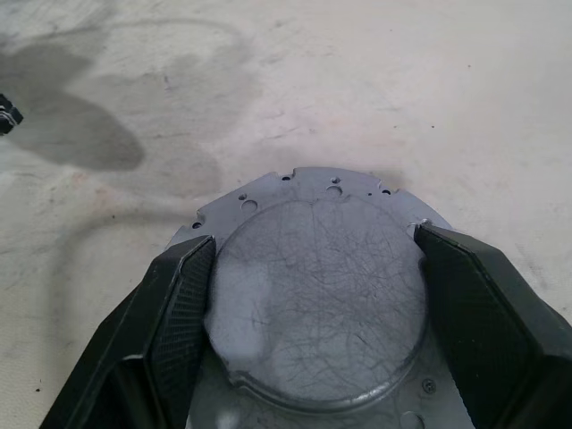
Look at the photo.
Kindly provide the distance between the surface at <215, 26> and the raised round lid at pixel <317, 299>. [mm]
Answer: 201
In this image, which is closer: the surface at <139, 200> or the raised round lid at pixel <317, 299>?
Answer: raised round lid at pixel <317, 299>
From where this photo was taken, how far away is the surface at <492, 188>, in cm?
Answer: 14.5
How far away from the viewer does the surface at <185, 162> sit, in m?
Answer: 0.163
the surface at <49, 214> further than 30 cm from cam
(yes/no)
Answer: No.
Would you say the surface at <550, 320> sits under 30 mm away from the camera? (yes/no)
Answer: No.
